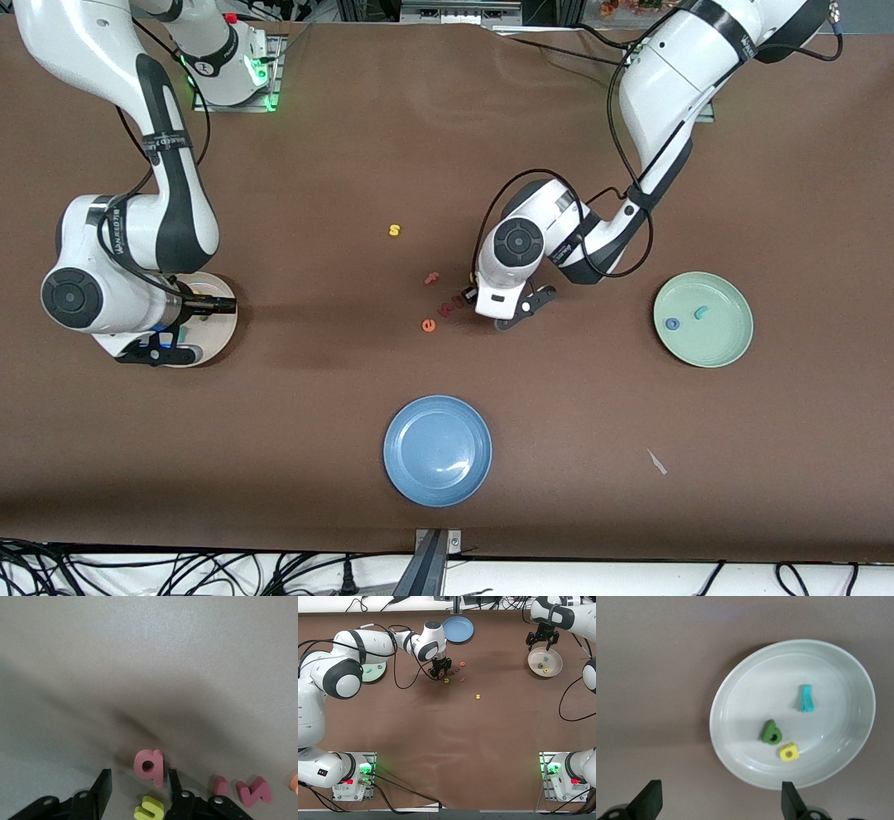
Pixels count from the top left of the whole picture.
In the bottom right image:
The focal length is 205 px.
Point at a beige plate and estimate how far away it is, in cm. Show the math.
Position in the image: (793, 713)
Edge pixels: (712, 744), (872, 685)
Apparent size = √((872 - 712)² + (744 - 685)²) = 171 px
Physical size ≈ 19.6 cm
Depth = focal length · physical size / apparent size = 205 · 19.6 / 171 = 23.5 cm
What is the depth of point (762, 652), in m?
0.212
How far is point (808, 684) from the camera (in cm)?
24.5
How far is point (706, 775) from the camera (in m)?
0.300
